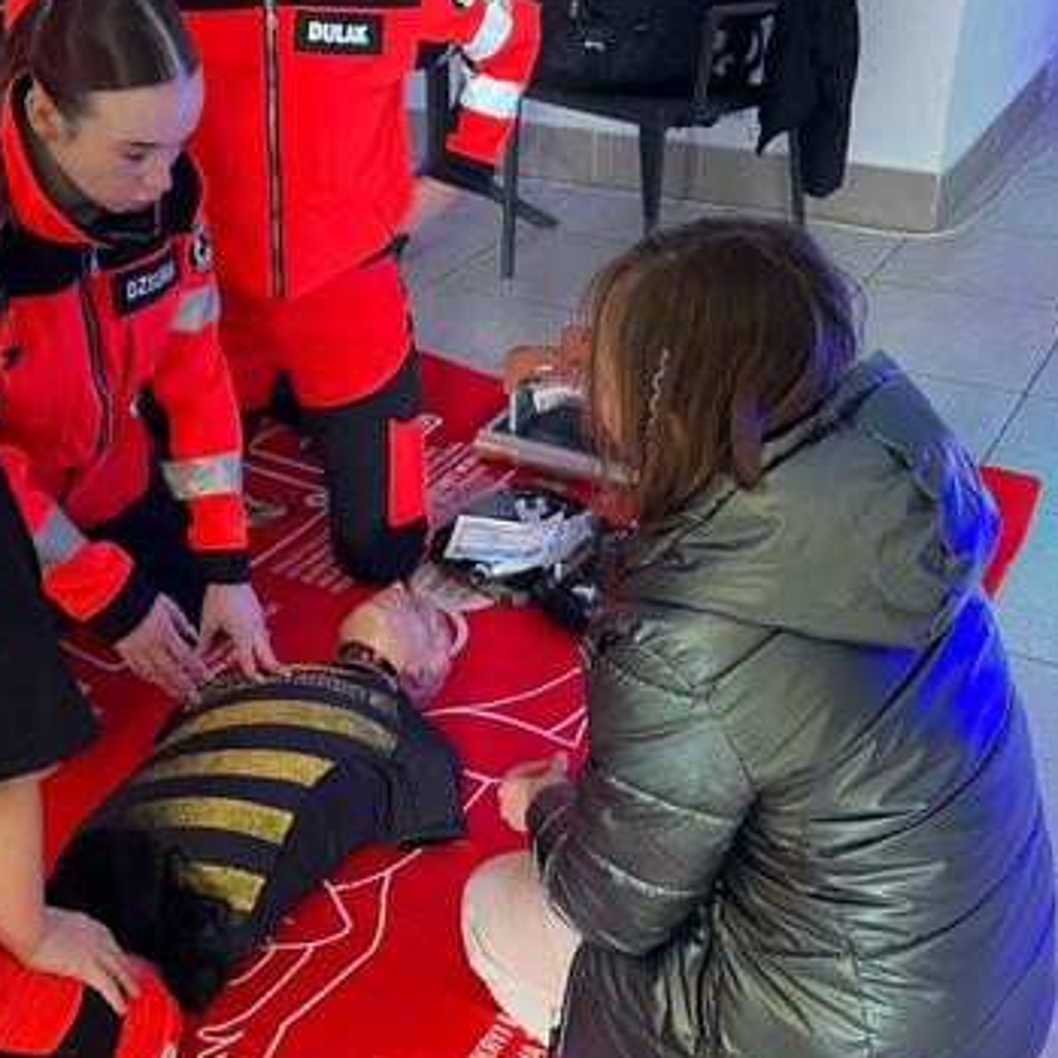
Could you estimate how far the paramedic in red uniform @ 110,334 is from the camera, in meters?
2.601 m
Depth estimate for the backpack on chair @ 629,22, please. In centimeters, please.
399.2 cm
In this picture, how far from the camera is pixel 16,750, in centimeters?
175.3 cm
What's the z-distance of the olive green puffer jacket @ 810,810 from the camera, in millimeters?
1778 mm
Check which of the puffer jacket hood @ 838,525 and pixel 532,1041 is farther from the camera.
pixel 532,1041
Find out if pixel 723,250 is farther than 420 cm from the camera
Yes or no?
no
